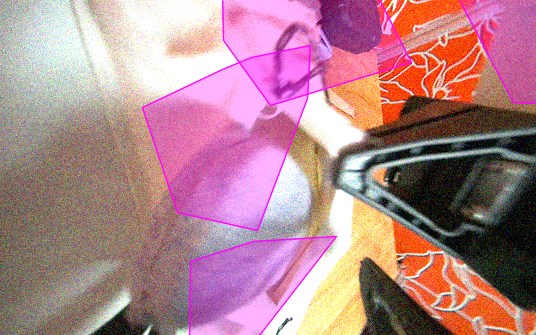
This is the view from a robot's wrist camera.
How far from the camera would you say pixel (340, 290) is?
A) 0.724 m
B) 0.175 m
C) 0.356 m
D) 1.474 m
C)

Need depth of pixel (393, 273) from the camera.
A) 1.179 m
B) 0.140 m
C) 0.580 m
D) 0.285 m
C)

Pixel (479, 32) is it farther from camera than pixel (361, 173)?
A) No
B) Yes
B)

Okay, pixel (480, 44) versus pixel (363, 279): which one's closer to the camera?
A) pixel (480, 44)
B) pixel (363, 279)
B)

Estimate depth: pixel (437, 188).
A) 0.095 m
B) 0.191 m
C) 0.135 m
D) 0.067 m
A)

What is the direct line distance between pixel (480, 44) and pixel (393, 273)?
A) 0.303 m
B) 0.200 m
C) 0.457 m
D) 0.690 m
D)

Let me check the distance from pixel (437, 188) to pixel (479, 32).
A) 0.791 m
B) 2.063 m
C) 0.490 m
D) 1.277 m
A)

